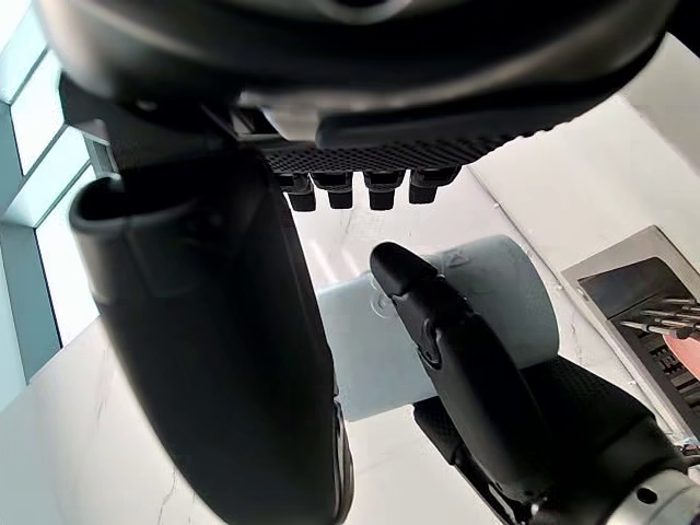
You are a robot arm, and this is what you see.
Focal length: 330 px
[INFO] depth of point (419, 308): 12.6 cm.
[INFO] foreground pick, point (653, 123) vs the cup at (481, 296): The cup at (481, 296).
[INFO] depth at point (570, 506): 11.8 cm.
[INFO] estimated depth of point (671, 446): 12.4 cm.
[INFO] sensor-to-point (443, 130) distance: 5.7 cm.
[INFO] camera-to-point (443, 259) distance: 16.7 cm.
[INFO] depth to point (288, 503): 6.9 cm.
